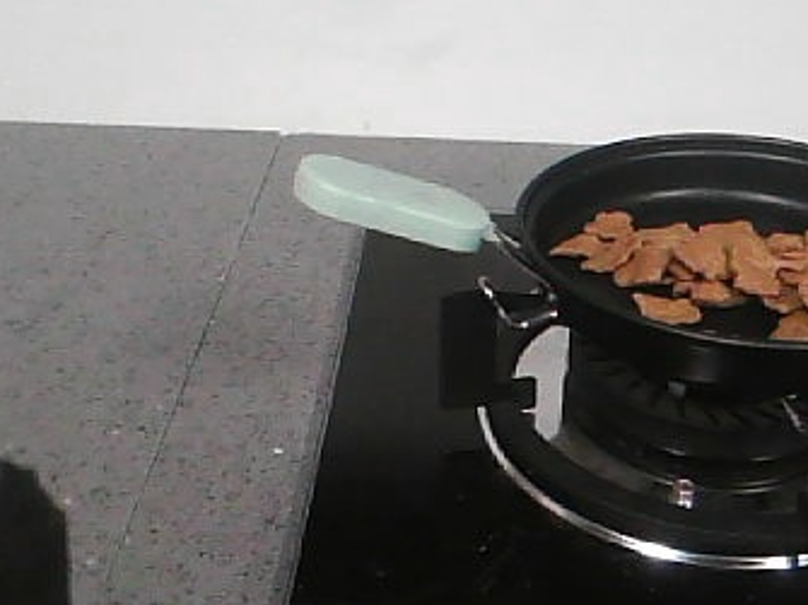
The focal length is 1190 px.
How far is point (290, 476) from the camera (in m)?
0.434
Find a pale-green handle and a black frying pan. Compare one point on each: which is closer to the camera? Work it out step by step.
Pale-green handle: at (348, 189), depth ≈ 36.8 cm
Black frying pan: at (787, 186), depth ≈ 48.8 cm
Comparison: 36.8 < 48.8
Closer to the camera: pale-green handle
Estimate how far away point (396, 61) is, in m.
0.673
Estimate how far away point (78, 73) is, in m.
0.672
